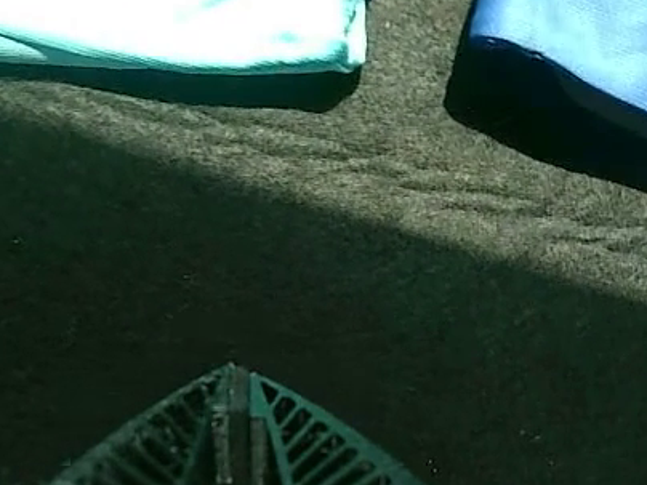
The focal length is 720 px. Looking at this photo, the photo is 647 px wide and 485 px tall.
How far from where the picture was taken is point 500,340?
0.267m

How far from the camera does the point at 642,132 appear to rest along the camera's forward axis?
0.250 m

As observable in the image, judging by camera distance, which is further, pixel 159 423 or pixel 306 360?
pixel 306 360

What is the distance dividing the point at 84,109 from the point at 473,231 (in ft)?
0.474

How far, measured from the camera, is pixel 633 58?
0.231 m

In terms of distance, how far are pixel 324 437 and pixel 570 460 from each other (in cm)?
19.1

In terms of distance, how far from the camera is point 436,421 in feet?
0.870

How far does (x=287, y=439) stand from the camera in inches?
4.40

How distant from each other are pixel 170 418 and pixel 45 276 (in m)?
0.157

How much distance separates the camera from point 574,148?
0.269 metres

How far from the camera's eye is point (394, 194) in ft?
0.862

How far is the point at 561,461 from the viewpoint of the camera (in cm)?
27.0

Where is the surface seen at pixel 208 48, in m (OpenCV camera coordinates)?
(-0.039, -0.065, 0.247)

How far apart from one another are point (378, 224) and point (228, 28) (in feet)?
0.280

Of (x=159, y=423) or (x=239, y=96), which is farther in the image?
(x=239, y=96)

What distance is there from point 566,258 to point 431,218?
0.171 feet

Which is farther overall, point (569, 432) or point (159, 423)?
point (569, 432)

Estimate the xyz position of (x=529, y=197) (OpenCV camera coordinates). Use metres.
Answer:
(0.075, -0.016, 0.268)

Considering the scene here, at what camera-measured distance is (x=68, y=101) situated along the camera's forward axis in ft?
0.823

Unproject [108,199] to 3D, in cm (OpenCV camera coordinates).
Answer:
(-7.6, -1.5, 25.4)

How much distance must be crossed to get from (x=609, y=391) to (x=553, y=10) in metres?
0.138
